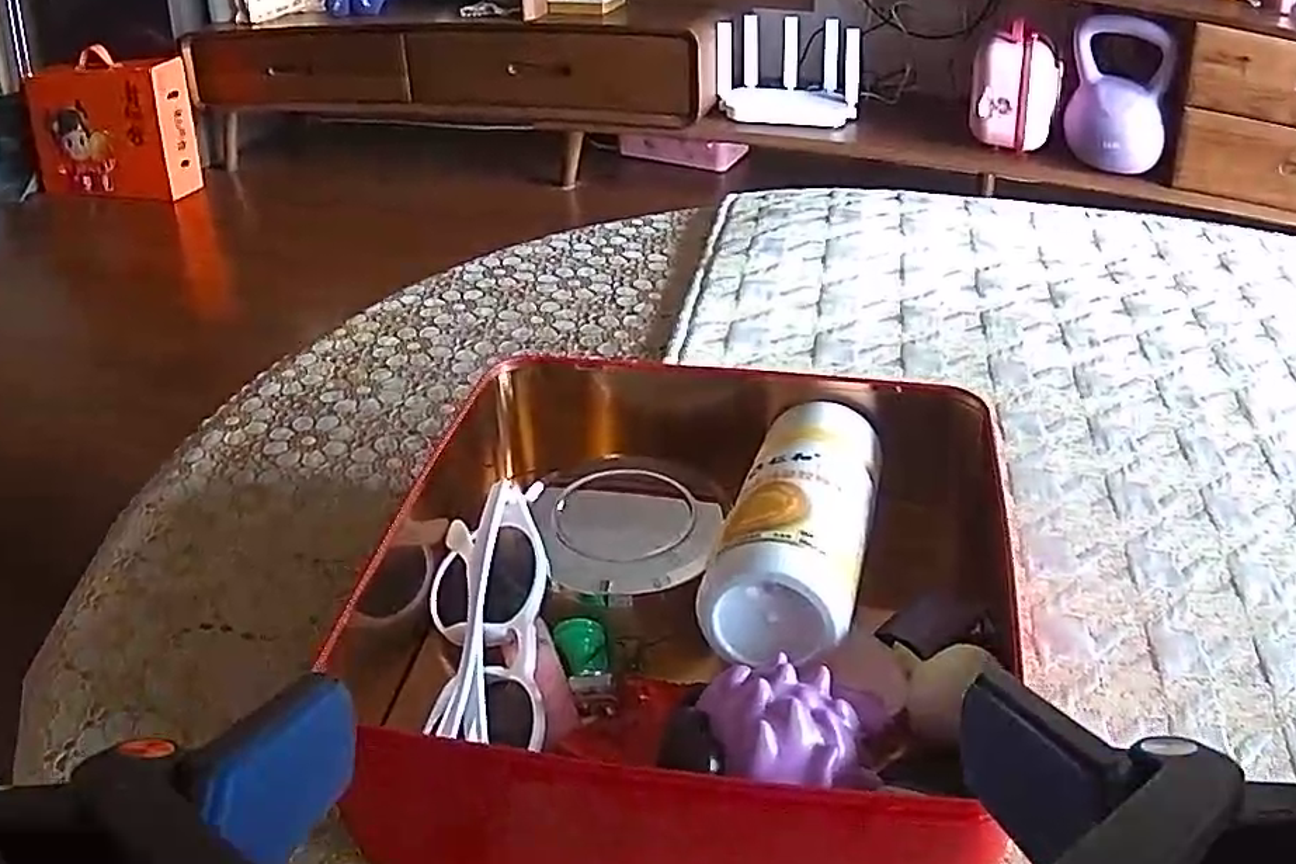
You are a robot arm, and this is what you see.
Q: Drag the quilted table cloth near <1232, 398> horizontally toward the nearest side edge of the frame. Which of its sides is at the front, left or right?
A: right
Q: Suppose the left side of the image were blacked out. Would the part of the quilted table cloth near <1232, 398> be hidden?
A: no
